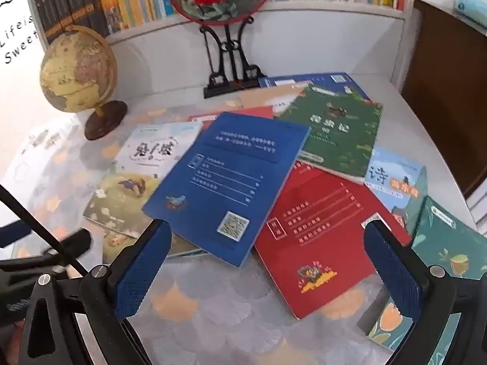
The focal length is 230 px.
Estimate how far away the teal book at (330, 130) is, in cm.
37.9
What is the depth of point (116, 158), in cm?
37.6
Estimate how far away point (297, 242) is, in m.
0.246
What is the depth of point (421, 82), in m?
0.463
